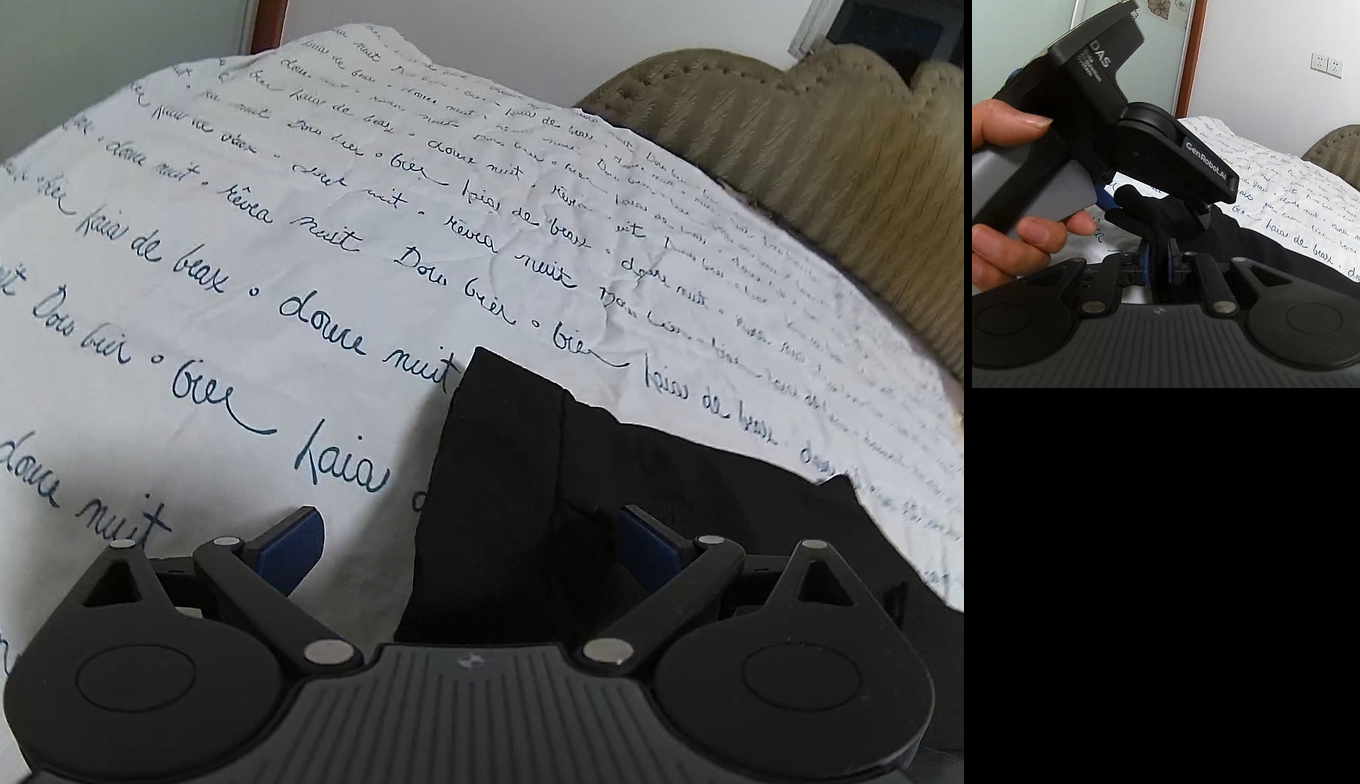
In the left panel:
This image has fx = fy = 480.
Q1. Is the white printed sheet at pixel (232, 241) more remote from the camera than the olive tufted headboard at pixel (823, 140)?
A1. no

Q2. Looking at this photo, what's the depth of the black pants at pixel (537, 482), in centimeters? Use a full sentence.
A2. The black pants at pixel (537, 482) is at a depth of 18 cm.

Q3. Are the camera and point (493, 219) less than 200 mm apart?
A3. no

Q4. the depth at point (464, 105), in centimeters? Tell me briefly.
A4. Measured from the camera, point (464, 105) is 48 cm away.

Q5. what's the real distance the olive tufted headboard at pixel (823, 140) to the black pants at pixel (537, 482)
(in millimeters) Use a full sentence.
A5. The direct distance between the olive tufted headboard at pixel (823, 140) and the black pants at pixel (537, 482) works out to 1153 mm.

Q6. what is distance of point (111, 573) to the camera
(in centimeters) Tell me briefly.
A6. The camera is separated from point (111, 573) by 7 cm.

